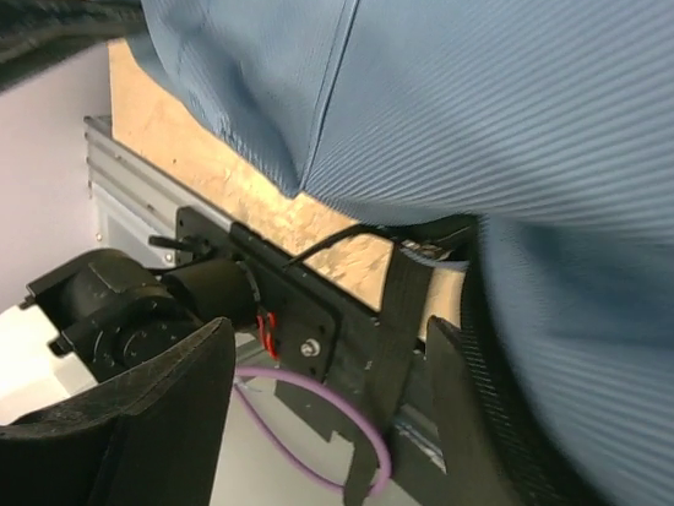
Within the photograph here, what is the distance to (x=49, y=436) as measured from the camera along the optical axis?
0.054 metres

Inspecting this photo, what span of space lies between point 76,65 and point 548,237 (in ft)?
1.785

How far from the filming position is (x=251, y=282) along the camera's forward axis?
0.372 meters

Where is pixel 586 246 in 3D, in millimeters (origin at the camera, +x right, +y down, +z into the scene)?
(43, -1, 82)

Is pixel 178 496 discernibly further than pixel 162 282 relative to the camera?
No

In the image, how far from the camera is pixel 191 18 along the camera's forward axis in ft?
0.387

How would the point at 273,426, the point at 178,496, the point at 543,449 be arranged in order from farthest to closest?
the point at 273,426 → the point at 178,496 → the point at 543,449

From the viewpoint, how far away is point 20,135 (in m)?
0.486

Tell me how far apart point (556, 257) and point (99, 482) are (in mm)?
80

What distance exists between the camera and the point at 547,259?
86mm

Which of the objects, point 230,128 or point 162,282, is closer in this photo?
point 230,128

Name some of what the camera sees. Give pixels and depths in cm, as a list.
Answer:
- strap (403, 325): 29.8 cm
- bag (520, 92): 7.7 cm

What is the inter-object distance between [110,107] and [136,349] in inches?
14.16

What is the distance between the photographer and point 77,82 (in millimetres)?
504

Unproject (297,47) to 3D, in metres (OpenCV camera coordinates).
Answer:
(-0.009, -0.045, 0.106)

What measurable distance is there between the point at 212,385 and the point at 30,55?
12.1 centimetres

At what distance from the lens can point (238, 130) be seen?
110 millimetres

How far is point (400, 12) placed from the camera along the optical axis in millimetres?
90
